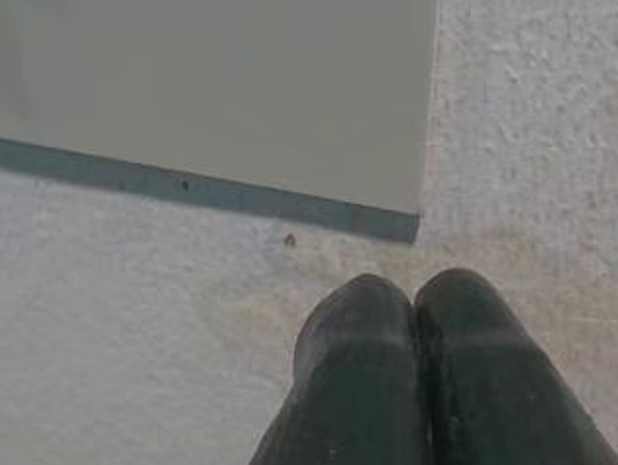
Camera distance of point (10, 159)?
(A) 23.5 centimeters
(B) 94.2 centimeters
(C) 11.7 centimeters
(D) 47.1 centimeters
(A)
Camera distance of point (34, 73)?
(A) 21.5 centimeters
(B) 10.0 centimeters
(A)
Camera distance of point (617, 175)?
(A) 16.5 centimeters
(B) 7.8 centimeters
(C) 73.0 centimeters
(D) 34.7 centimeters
(A)
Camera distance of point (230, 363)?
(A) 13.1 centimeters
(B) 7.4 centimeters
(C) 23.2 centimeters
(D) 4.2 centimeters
(C)
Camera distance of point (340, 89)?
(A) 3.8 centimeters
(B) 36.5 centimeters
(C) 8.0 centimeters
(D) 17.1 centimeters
(D)
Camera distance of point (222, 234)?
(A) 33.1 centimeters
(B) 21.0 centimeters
(B)
